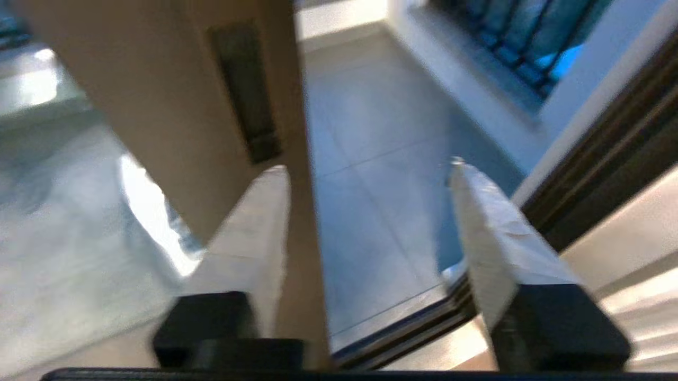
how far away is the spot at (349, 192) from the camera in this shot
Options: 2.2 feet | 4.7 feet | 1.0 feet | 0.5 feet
4.7 feet
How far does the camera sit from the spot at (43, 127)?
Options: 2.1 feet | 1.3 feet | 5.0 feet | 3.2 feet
5.0 feet
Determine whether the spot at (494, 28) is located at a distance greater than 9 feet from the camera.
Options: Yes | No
No
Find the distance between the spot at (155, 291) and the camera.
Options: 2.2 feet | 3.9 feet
3.9 feet
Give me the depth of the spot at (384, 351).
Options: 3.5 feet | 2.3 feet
3.5 feet
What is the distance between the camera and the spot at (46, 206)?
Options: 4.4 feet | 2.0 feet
4.4 feet
